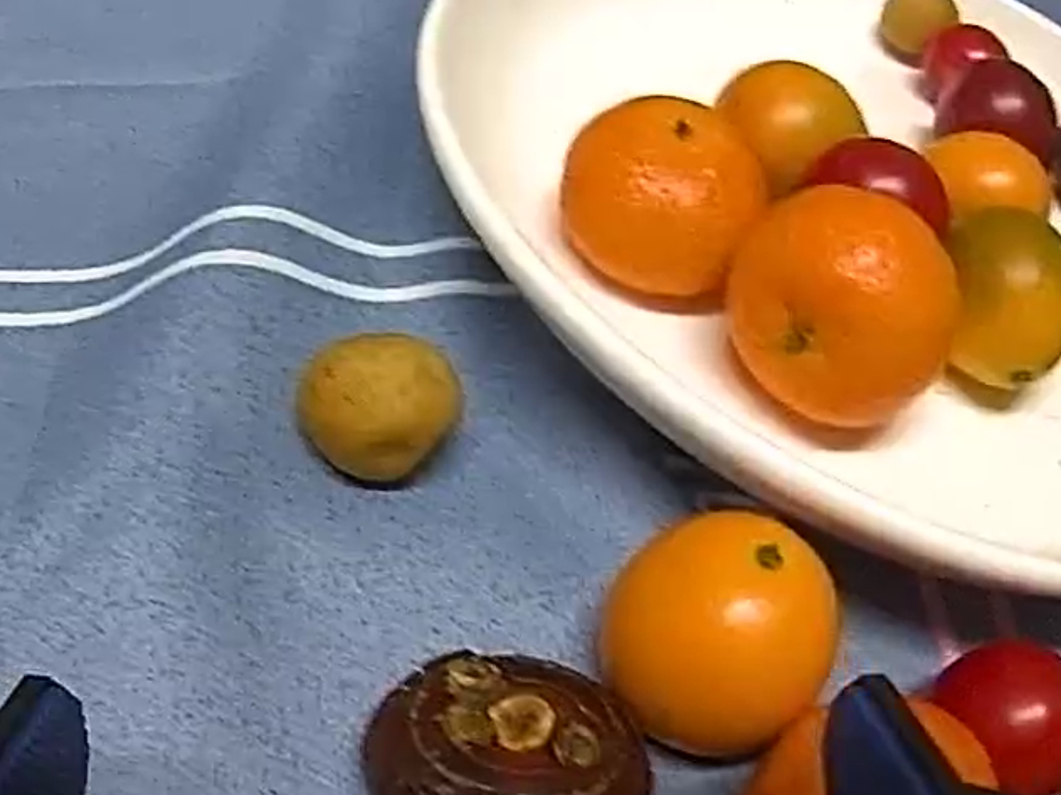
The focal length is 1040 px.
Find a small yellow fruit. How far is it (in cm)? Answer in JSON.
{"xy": [379, 399], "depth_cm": 17.7}
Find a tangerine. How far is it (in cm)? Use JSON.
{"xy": [658, 179], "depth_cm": 19.5}
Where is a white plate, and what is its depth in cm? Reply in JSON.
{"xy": [584, 12], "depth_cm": 27.4}
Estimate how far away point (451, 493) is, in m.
0.188
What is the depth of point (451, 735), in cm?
13.9
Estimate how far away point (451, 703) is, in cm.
14.4
